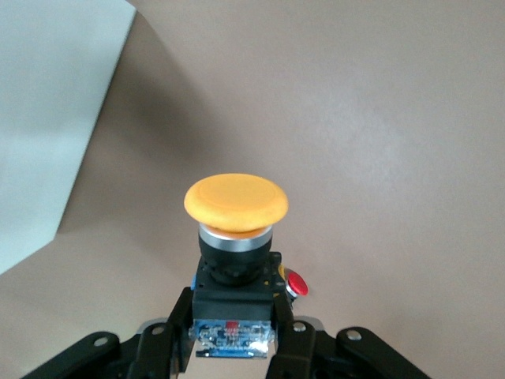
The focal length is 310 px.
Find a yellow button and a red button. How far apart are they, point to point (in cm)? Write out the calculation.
Yellow button: at (235, 203), depth ≈ 11.1 cm
Red button: at (297, 283), depth ≈ 44.3 cm
Gap across the image ≈ 14.8 cm
Depth gap = 44.3 − 11.1 = 33.2 cm
Total distance = √(gap across the image² + depth gap²) = √(14.8² + 33.2²) = 36.3 cm
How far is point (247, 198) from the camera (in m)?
0.114
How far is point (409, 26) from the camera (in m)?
0.363
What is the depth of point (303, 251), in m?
0.455
